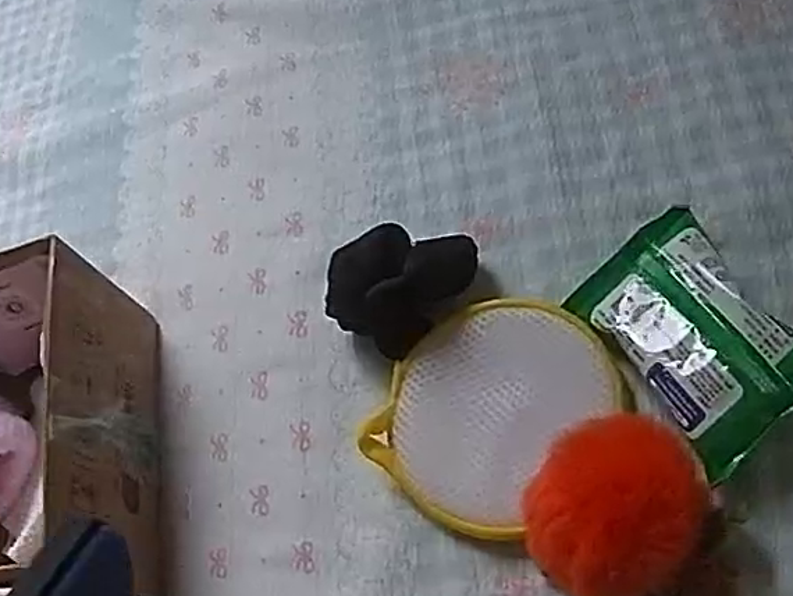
[request] When the cardboard box at x=100, y=365 is moved to the orange pom-pom, is the motion up or down in the image?
A) up
B) down
[reply] B
[request] Can you confirm whether the black scrunchie is wider than 1 inch?
A) No
B) Yes
[reply] B
[request] To get the green wipes pack onto the orange pom-pom, is the required image direction down or up?
A) down
B) up
[reply] A
[request] select one, left or right: which side of the black scrunchie is the green wipes pack on in the picture?
A) left
B) right
[reply] B
[request] For horizontal centring in the photo, must the orange pom-pom travel left or right?
A) left
B) right
[reply] A
